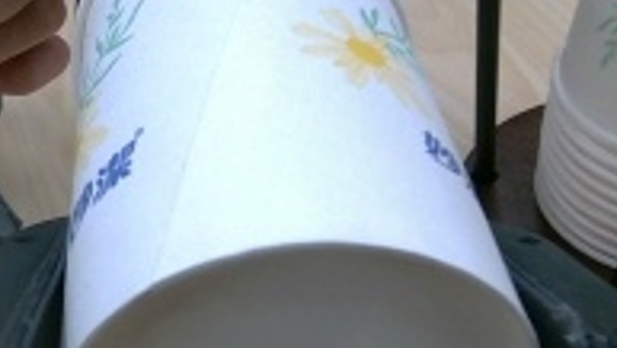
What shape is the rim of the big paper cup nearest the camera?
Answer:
Round.
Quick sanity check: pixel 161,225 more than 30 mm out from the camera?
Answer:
yes
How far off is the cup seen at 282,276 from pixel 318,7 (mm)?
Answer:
Roughly 37 mm.
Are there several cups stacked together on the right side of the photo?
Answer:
Yes, a stack of cups.
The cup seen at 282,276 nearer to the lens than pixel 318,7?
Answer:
yes
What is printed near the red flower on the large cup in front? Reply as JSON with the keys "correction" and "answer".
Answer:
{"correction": "The flower is yellow, not red.", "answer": "Blue characters are printed below the flower."}
